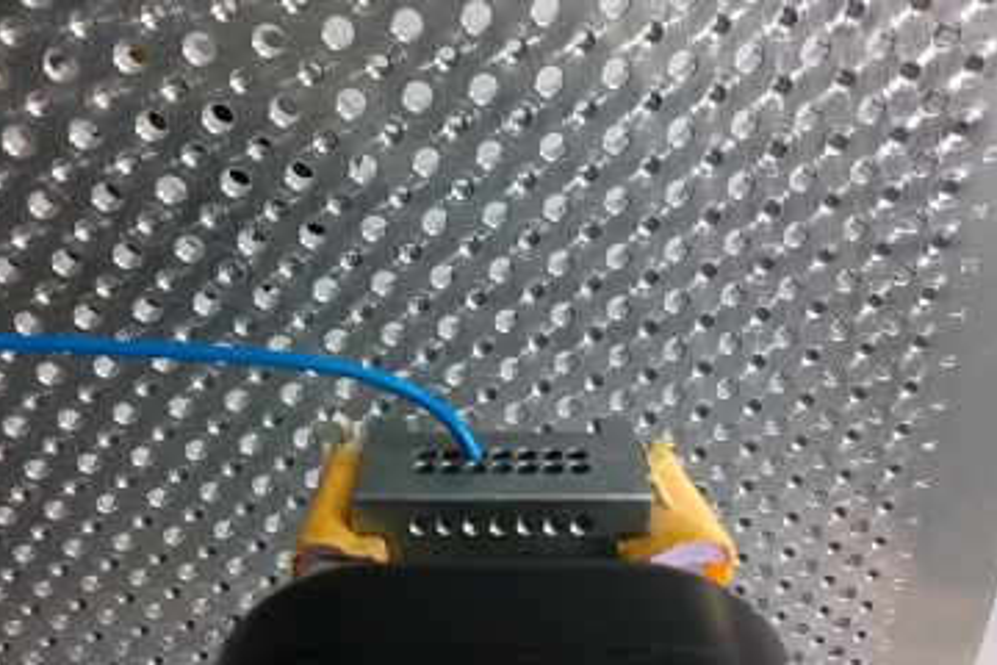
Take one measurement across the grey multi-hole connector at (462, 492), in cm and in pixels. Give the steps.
True size ≈ 4.3 cm
Edge pixels: (355, 495), (648, 488)
Size in the image = √((648 − 355)² + (495 − 488)²) = 293 px
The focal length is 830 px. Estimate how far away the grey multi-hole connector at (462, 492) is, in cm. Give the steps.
Depth = focal length × true size ÷ size in the image = 830 × 4.3 ÷ 293 = 12.2 cm
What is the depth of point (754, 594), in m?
0.376
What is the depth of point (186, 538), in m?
0.336
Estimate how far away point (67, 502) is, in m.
0.323
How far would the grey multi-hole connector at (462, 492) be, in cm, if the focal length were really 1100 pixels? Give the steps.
Depth = focal length × true size ÷ size in the image = 1100 × 4.3 ÷ 293 = 16.1 cm
